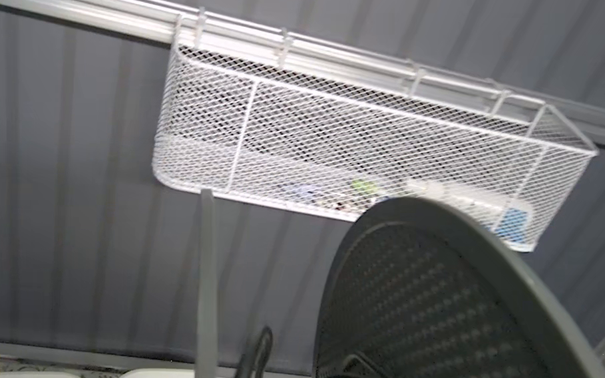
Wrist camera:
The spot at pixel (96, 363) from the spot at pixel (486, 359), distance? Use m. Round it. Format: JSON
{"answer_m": 0.64}

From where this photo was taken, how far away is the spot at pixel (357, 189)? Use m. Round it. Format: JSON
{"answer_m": 0.44}

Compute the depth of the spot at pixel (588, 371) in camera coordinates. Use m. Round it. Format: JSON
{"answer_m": 0.09}

